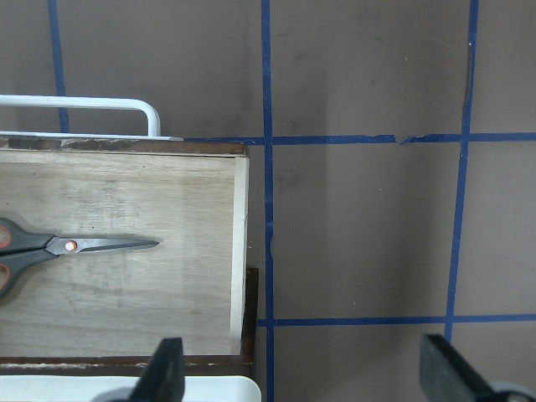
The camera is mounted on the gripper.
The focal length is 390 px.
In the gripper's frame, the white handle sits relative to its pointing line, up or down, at 0.126 metres up.
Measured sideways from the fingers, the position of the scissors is 0.233 metres to the left.
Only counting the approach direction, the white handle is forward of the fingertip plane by 0.163 metres.
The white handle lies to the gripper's left.
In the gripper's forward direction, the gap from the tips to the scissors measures 0.187 metres.
